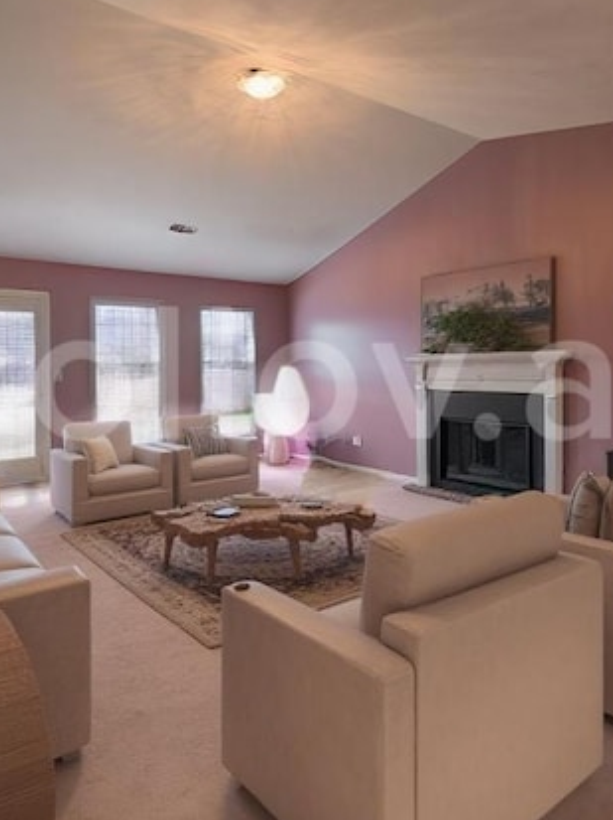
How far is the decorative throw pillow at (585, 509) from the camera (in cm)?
246.9
